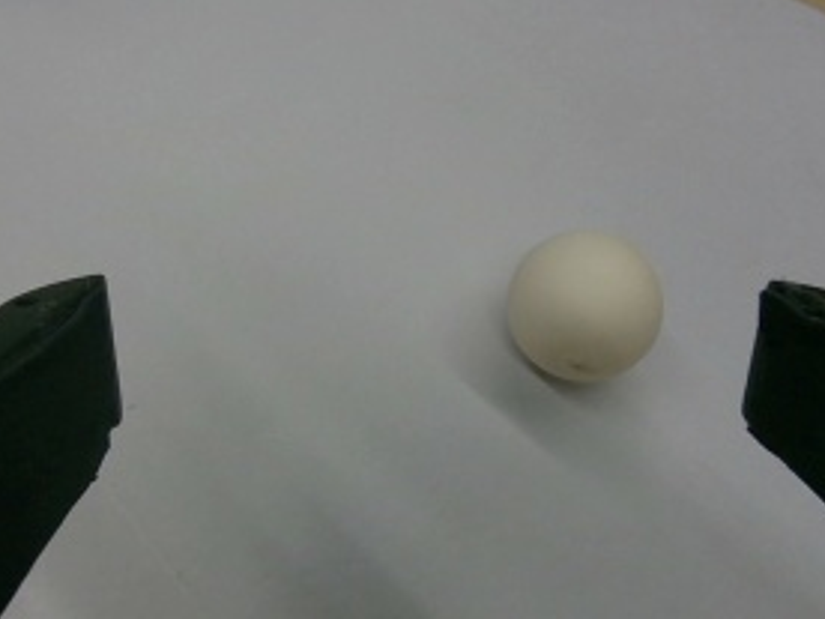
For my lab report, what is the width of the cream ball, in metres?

Roughly 0.04 m.

